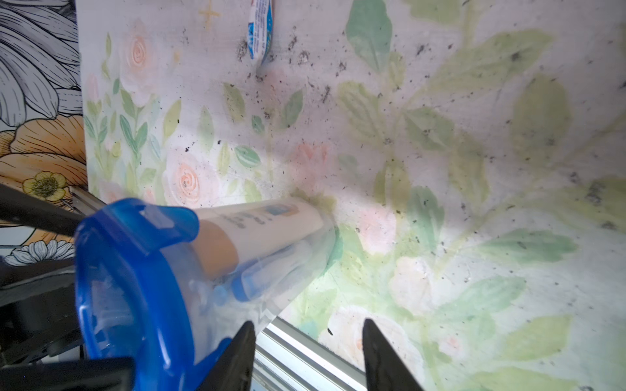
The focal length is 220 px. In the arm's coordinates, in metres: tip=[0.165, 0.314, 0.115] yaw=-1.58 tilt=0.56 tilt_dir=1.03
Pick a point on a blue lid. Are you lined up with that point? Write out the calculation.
Blue lid: pixel (133, 311)
Where the gripper would land: (368, 245)
Gap right in the picture ≈ -0.052 m
Gap up in the picture ≈ 0.015 m, ignoring height (the point only appears below the landing spot because of the viewpoint)
Picture right, in the arm's axes = (cos(yaw), sin(yaw)) = (cos(-1.58), sin(-1.58)) = (-0.009, -1.000)
Picture up, in the arm's axes = (-sin(yaw), cos(yaw)) = (1.000, -0.009)
Move = gap right * picture right + gap up * picture up = -0.052 * (-0.009, -1.000) + 0.015 * (1.000, -0.009) = (0.015, 0.052) m
New position = tip + move = (0.165, 0.314) + (0.015, 0.052) = (0.180, 0.366) m
Distance to move = sqrt(0.015^2 + 0.052^2) = 0.054 m
Lined up (within 0.02 m)? 0.054 >= 0.02, so no
